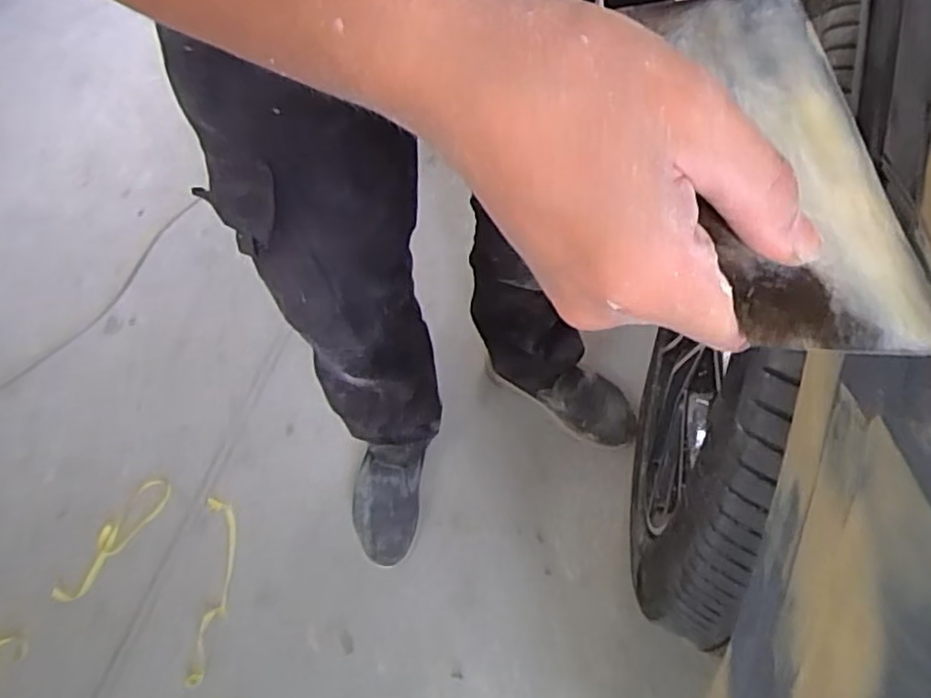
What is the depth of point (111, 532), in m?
1.037
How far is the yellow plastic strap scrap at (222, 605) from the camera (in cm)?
100.1
